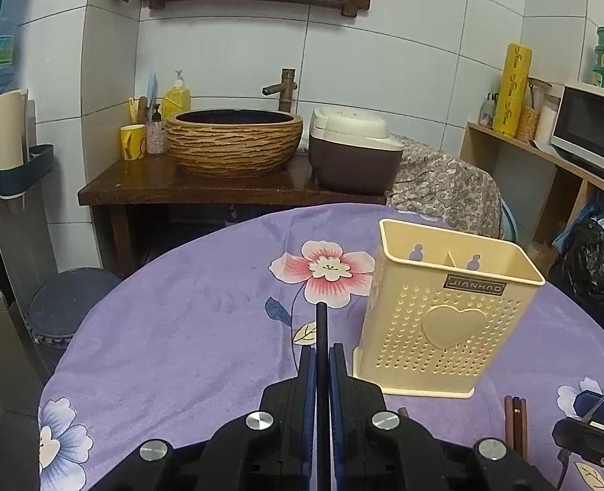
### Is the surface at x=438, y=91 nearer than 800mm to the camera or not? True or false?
False.

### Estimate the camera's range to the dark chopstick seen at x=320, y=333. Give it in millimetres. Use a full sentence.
The image puts the dark chopstick seen at x=320, y=333 at a depth of 131mm.

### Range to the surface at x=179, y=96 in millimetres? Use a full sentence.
The surface at x=179, y=96 lies at roughly 1007mm from the camera.

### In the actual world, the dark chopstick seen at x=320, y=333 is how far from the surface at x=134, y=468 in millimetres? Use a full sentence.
The estimated distance from the surface at x=134, y=468 to the dark chopstick seen at x=320, y=333 is 89mm.

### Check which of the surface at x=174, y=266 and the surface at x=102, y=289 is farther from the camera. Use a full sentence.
From the camera's viewpoint, the farther of the surface at x=174, y=266 and the surface at x=102, y=289 is the surface at x=102, y=289.

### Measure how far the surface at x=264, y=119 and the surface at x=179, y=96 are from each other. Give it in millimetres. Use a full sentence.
The estimated distance from the surface at x=179, y=96 to the surface at x=264, y=119 is 303mm.

